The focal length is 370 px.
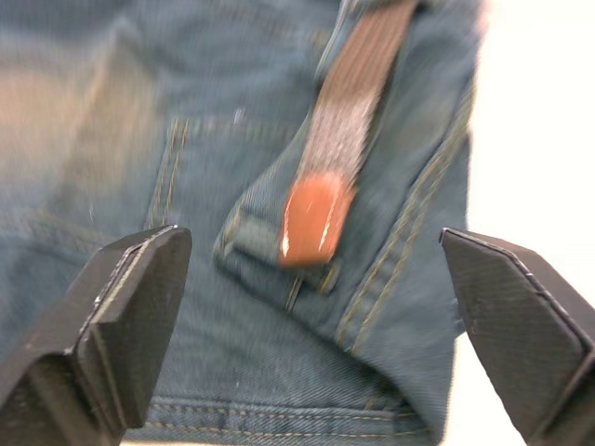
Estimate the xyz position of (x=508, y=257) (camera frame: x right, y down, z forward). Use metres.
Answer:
(0.044, 0.007, 0.075)

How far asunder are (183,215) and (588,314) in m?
0.175

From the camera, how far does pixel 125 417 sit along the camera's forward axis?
0.069 m

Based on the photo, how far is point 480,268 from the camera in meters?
0.086

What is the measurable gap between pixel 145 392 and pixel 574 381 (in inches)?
3.10

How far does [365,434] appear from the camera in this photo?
0.152 meters

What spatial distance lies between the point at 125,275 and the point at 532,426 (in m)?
0.084

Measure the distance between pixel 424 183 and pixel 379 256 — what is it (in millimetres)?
49

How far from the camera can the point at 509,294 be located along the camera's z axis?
0.074 metres

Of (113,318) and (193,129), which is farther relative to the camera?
(193,129)

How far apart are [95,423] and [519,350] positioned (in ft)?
0.267

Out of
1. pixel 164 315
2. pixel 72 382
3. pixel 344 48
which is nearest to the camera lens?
pixel 72 382

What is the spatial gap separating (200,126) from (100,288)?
162mm

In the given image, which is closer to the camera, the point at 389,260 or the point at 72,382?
the point at 72,382

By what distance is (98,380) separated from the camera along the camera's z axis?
0.061 meters

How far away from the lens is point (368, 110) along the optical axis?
0.178m

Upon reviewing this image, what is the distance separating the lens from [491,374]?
83 mm

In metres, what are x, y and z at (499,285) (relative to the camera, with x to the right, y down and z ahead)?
(0.043, 0.014, 0.077)

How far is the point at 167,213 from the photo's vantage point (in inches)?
7.73

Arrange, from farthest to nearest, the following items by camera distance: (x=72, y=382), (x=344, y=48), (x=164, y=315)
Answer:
(x=344, y=48) → (x=164, y=315) → (x=72, y=382)

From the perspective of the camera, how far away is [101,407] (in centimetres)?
6.4

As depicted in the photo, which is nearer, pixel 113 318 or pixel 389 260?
pixel 113 318

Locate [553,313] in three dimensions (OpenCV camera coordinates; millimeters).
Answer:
(45, 16, 63)
